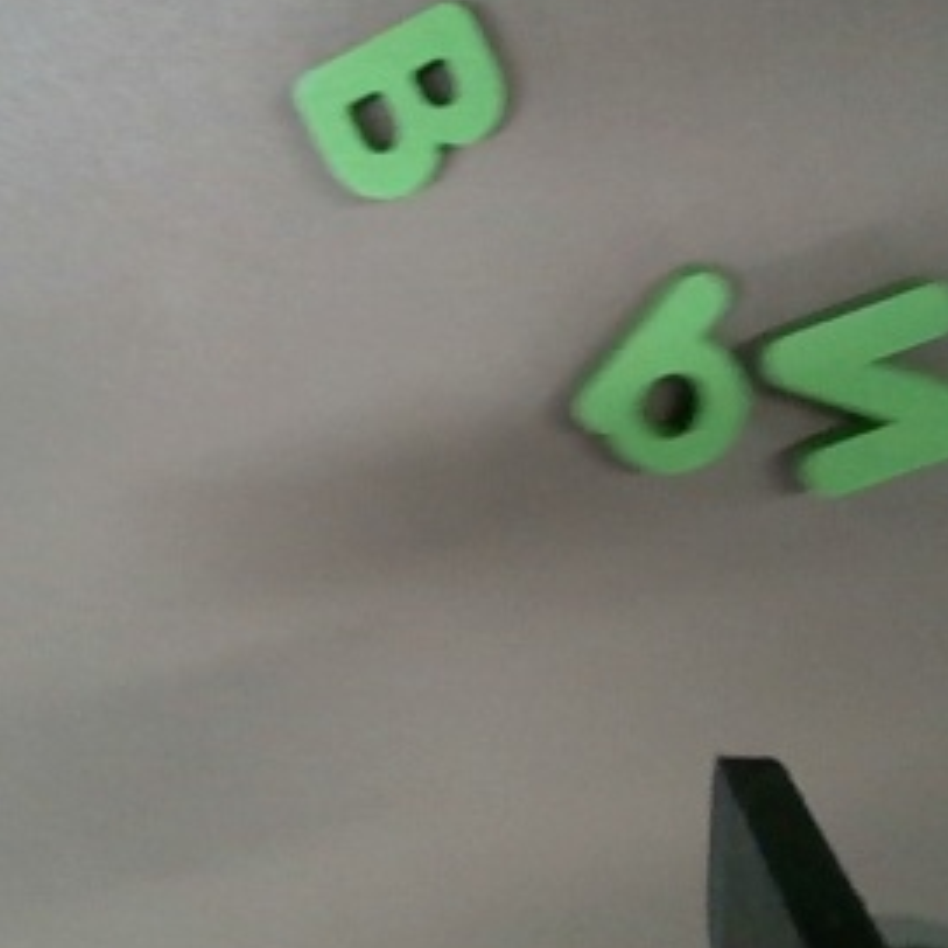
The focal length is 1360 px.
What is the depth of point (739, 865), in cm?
13.6
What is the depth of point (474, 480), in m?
0.240
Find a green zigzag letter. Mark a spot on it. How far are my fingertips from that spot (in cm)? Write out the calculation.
Where the fingertips would meet: at (314, 820), depth ≈ 16.4 cm
Green zigzag letter: at (914, 418), depth ≈ 22.4 cm
Forward = object depth - fingertip depth = 22.4 - 16.4 = 6.0 cm
Right of the fingertips ≈ 9.6 cm
Down from the fingertips ≈ -4.4 cm
Straight-line distance = √(forward² + right² + down²) = √(6.0² + 9.6² + (-4.4)²) = 12.1 cm
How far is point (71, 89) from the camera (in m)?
0.230
